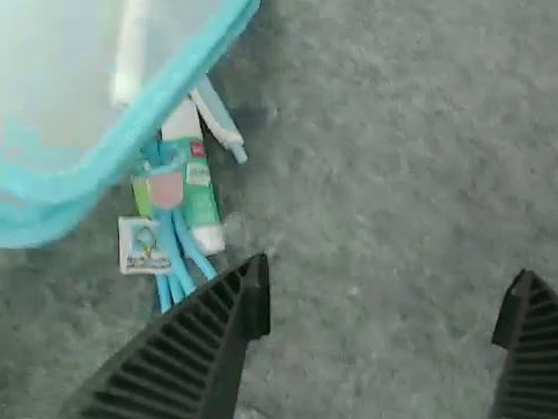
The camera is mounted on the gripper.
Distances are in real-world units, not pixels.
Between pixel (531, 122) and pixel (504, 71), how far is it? about 3.4 centimetres
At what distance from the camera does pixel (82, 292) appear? about 26.2 centimetres
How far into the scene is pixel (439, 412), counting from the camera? about 25.5 centimetres
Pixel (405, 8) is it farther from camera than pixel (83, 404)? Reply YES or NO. YES
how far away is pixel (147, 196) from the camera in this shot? about 26.0 centimetres
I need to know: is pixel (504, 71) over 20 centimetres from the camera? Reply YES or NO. YES
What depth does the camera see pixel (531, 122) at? about 29.0 centimetres
